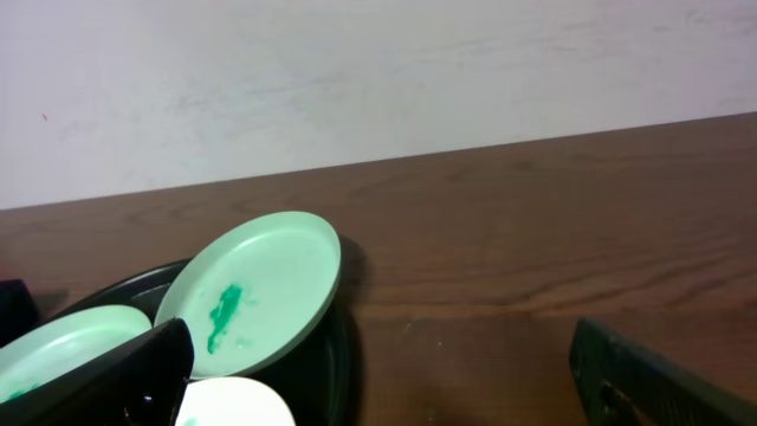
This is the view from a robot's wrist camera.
**Question:** gripper-frame offset to the black tray seen at (309, 376)? Give it in millimeters. No need to be exact. Don't use digits.
**Answer:** fifty millimetres to the left, one hundred fifty-eight millimetres down, one hundred thirty-five millimetres forward

